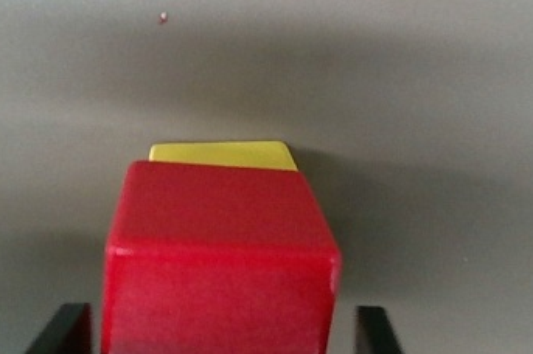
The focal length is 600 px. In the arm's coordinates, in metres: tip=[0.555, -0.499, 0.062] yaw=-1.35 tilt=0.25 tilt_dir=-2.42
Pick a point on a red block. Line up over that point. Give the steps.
Red block: at (218, 300)
Spot straight below the gripper: (223, 332)
Gap right in the image ≈ -0.002 m
Gap up in the image ≈ 0.025 m
Image right, in the arm's axes = (cos(yaw), sin(yaw)) = (cos(-1.35), sin(-1.35)) = (0.219, -0.976)
Image up, in the arm's axes = (-sin(yaw), cos(yaw)) = (0.976, 0.219)
Move = gap right × image right + gap up × image up = -0.002 × (0.219, -0.976) + 0.025 × (0.976, 0.219) = (0.024, 0.007) m
New position = tip + move = (0.555, -0.499) + (0.024, 0.007) = (0.579, -0.492) m
Distance to move = √(0.024² + 0.007²) = 0.025 m
Lined up already (within 0.02 m)? 0.025 ≥ 0.02, so no
